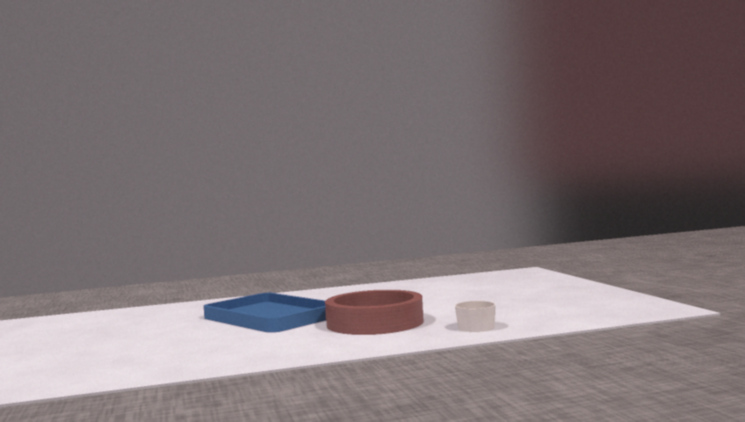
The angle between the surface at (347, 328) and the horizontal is 90 deg.
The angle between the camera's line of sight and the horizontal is 3 deg.
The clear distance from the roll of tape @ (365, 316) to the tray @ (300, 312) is 0.5 cm.
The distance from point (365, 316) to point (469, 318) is 9.1 cm.
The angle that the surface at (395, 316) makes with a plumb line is 0 deg.
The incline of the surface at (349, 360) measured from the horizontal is 7 deg.
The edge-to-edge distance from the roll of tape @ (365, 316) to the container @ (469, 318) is 3.5 cm.
